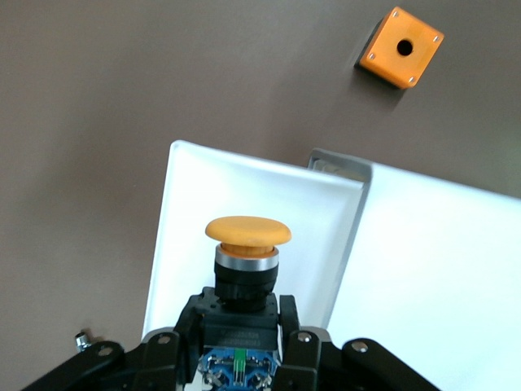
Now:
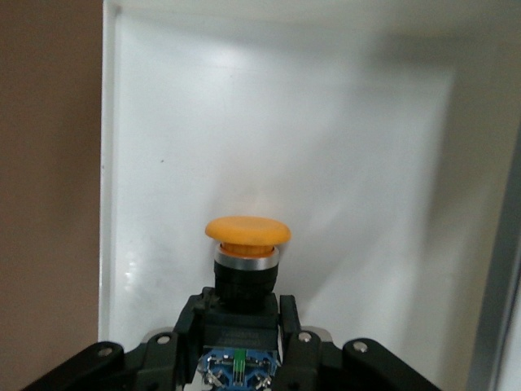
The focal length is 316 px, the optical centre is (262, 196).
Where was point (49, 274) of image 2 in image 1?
[117, 268]
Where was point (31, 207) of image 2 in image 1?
[112, 231]
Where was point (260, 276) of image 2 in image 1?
moved
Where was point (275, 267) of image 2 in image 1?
moved
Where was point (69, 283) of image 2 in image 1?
[128, 274]
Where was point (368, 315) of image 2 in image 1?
hidden
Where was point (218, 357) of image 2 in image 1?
moved
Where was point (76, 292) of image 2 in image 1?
[132, 280]
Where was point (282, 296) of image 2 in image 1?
on the gripper
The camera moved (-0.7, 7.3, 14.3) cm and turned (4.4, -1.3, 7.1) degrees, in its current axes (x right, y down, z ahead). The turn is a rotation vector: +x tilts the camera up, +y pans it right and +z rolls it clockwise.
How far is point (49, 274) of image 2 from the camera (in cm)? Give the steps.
In image 1: (117, 268)
Lens distortion: small
Corrected for the turn = (117, 268) rotated by (-4.4, 1.3, -7.1) degrees = (134, 310)
Parallax in x = 134 - 49 = 85 px
Pixels from centre = 134 - 262 = -128 px
Depth = (focal length * move right - pixels from centre * move ahead) / parallax = (316 * (-0.7) - (-128) * 14.3) / 85 = (-221.2 - (-1830.4)) / 85 = 1609.2 / 85 = 18.9 cm
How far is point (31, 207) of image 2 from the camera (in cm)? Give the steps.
In image 1: (112, 231)
Lens distortion: small
Corrected for the turn = (112, 231) rotated by (-4.4, 1.3, -7.1) degrees = (126, 273)
Parallax in x = 126 - 31 = 95 px
Pixels from centre = 126 - 262 = -136 px
Depth = (focal length * move right - pixels from centre * move ahead) / parallax = (316 * (-0.7) - (-136) * 14.3) / 95 = (-221.2 - (-1944.8)) / 95 = 1723.6 / 95 = 18.1 cm
